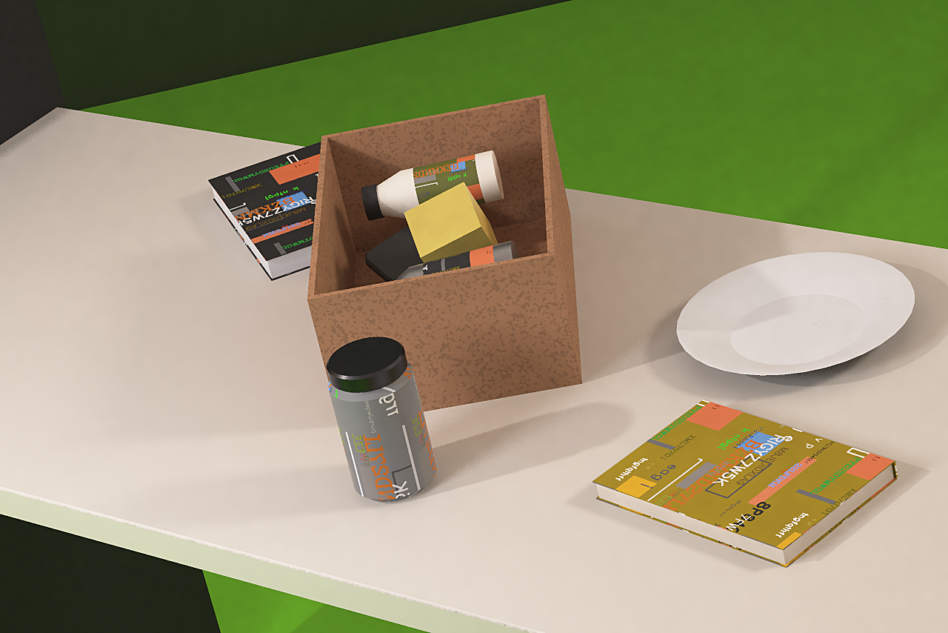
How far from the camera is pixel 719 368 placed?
2.447m

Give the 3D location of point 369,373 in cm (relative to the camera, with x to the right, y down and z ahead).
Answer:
(-7.9, 4.3, 235.4)

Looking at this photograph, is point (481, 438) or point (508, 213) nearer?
point (481, 438)

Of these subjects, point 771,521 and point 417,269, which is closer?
point 771,521

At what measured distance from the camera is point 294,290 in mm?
2750

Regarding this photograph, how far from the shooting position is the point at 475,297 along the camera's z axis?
2470 millimetres

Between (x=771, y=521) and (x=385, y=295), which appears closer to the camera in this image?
(x=771, y=521)

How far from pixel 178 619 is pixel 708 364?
3.902 ft

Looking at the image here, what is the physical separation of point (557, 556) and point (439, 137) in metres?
0.552

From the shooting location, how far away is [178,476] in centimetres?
251.1

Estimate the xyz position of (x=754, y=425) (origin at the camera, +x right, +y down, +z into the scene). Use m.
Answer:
(0.214, 0.083, 2.369)

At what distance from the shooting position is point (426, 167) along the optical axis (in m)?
2.668

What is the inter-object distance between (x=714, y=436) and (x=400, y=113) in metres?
2.557

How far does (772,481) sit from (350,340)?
15.22 inches

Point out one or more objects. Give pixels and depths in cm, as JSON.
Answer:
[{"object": "book", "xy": [746, 482], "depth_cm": 230.3}, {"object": "plate", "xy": [795, 313], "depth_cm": 252.9}]

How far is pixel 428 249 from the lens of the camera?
8.385ft

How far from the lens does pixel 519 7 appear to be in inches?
201.53

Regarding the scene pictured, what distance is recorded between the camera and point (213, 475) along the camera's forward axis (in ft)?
8.203
